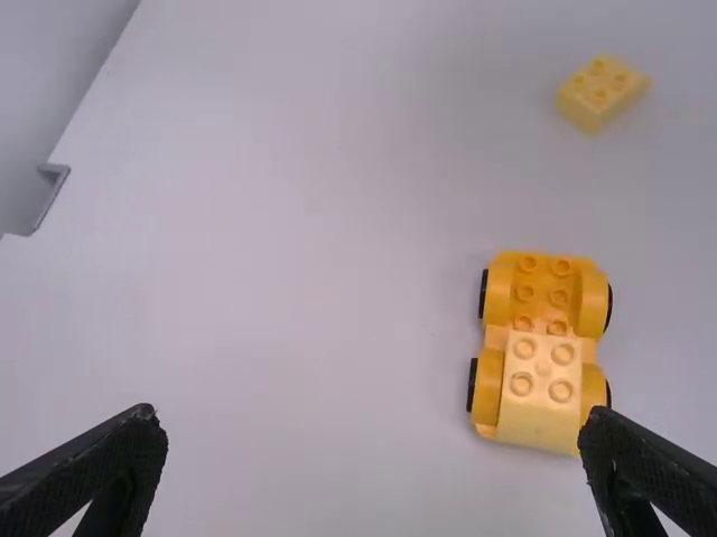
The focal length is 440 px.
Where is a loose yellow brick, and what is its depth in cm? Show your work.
Position in the image: (603, 92)
Endpoints: (581, 68), (620, 114)
Apparent size = sqrt((620 - 581)^2 + (114 - 68)^2) = 60 px
True size ≈ 3.6 cm
Depth = focal length * true size / apparent size = 440 * 3.6 / 60 = 26.4 cm
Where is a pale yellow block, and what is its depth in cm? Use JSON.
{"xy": [540, 386], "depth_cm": 18.6}
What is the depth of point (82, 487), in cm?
6.9
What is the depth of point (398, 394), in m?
0.235
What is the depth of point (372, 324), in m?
0.252
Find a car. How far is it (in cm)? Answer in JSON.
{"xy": [540, 352], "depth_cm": 19.1}
